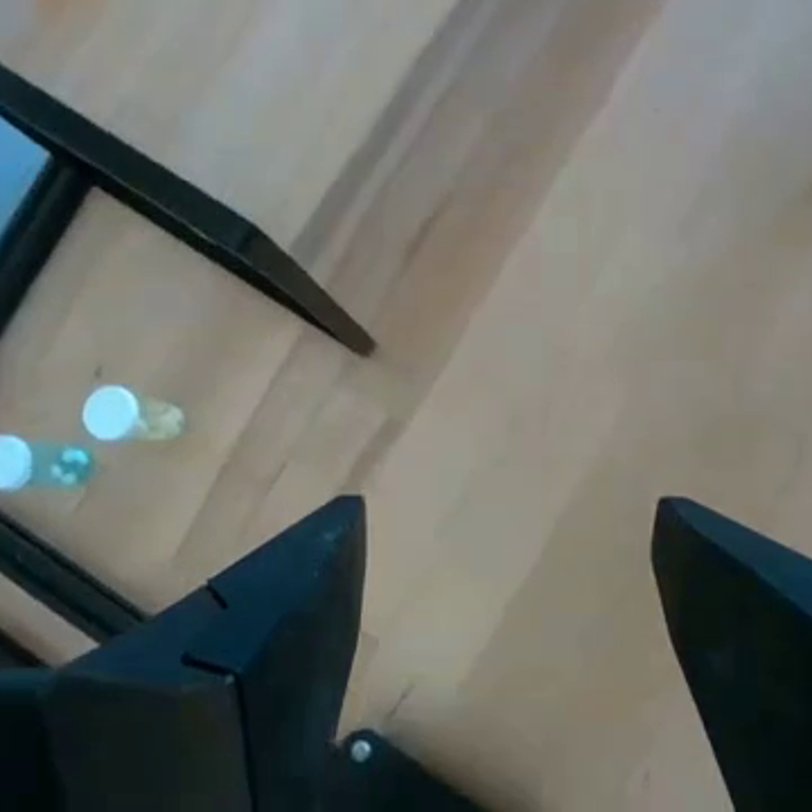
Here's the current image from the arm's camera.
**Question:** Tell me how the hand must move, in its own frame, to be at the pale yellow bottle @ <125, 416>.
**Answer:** left 162 mm; down 65 mm; forward 233 mm

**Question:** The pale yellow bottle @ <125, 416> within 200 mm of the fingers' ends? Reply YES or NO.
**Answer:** NO

